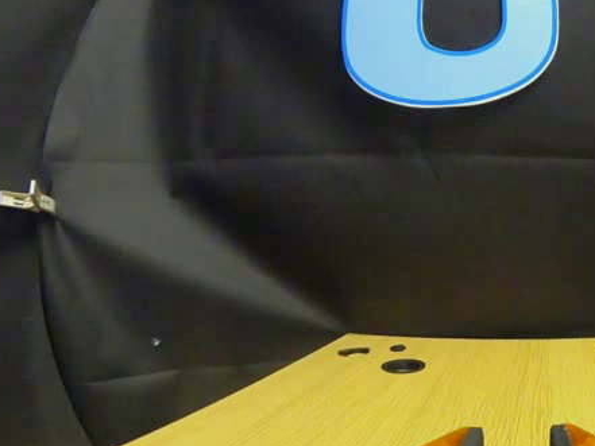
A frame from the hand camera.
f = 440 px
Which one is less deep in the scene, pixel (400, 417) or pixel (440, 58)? Pixel (400, 417).
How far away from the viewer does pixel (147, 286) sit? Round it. 27 inches.
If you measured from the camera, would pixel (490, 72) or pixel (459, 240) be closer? Pixel (490, 72).
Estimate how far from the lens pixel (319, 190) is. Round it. 25 inches.
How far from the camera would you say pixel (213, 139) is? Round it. 27 inches.
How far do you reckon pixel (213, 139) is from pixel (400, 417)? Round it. 21 inches.
